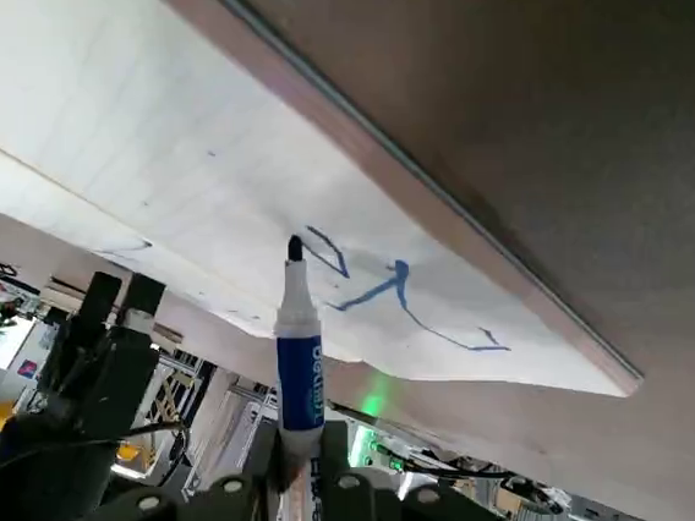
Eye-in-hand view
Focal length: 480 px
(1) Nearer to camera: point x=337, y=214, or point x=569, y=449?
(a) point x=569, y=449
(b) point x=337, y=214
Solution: b
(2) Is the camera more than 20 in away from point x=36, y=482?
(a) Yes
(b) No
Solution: b
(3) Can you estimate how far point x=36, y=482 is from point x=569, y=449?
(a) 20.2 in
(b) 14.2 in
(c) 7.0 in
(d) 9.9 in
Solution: b
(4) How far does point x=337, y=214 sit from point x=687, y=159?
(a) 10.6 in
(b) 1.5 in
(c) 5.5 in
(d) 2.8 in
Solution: d
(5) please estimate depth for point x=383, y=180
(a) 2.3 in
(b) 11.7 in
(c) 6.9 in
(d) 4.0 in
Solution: d
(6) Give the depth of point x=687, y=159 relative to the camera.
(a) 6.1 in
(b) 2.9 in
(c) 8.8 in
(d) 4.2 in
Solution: b
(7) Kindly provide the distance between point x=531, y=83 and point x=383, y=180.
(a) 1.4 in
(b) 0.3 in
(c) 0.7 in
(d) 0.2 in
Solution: a
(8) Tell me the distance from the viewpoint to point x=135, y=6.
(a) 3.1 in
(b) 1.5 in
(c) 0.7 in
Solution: a
